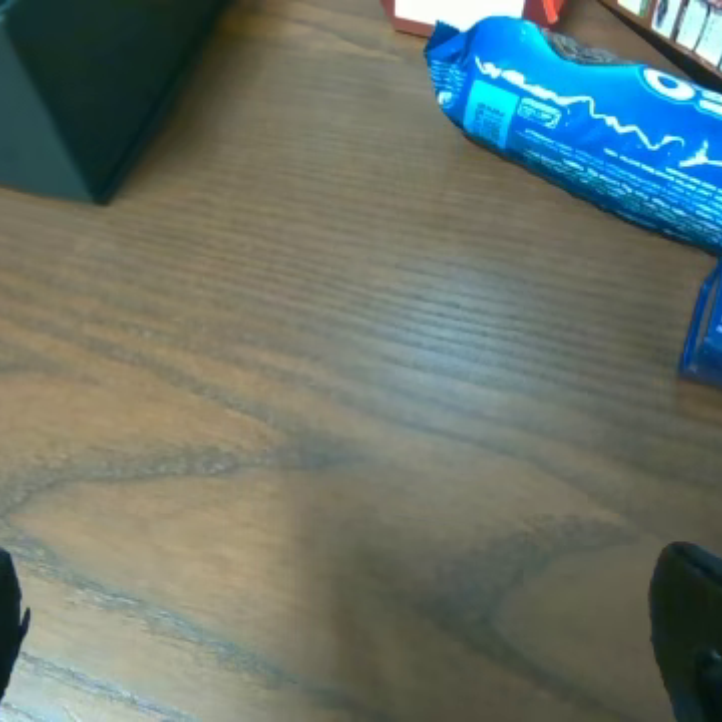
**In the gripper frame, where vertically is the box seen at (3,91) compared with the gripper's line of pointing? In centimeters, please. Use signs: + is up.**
+6.3

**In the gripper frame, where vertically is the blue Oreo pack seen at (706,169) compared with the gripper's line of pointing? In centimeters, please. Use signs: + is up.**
+4.2

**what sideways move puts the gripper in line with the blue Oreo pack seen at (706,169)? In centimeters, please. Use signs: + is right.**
+11.7

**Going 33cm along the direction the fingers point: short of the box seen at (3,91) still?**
no

